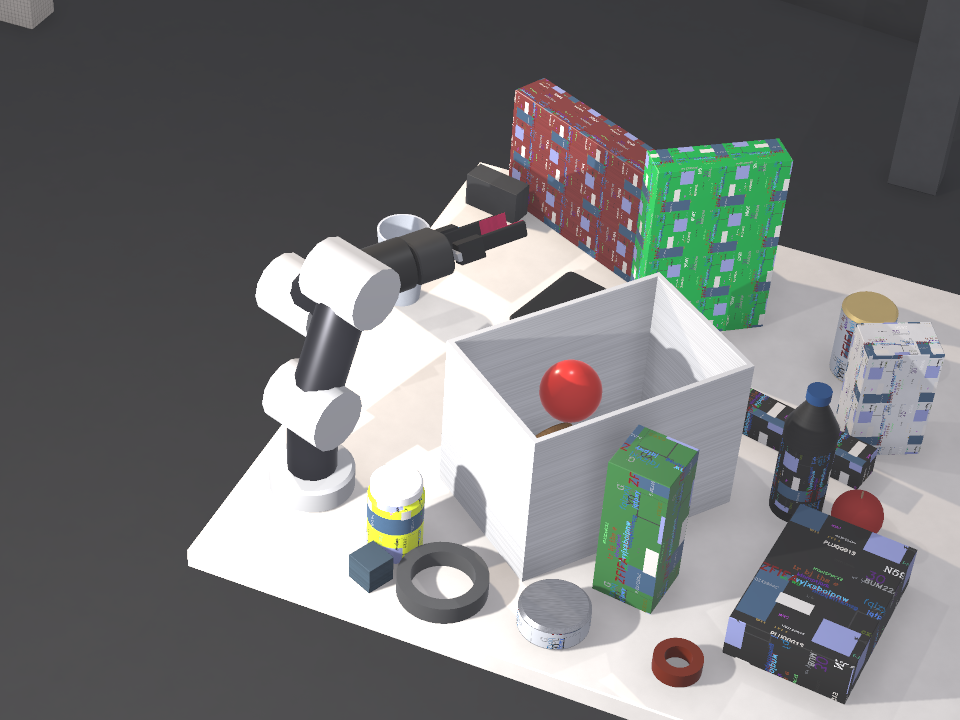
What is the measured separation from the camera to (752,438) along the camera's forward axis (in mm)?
2545

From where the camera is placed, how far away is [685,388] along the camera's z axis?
227.6 centimetres

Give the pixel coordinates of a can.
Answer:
[554, 614]

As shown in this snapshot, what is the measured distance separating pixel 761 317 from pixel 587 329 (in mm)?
382

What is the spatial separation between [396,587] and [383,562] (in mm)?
34

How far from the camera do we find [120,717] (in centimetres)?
315.6

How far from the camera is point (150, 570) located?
3405 millimetres

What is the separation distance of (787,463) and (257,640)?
1.224 m

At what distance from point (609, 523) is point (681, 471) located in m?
0.115

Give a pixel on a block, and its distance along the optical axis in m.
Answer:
(497, 193), 2.864 m

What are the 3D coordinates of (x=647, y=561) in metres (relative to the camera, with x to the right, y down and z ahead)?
(0.190, 0.229, 2.254)

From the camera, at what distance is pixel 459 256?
2.434 m

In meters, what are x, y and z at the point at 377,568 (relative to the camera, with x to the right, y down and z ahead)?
(-0.118, 0.241, 2.288)

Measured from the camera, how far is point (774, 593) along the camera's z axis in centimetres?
225.5

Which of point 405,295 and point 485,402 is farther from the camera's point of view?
point 405,295

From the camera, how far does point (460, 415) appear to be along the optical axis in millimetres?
2348

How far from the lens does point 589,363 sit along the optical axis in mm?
2468

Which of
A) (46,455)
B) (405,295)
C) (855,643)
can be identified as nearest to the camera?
(855,643)
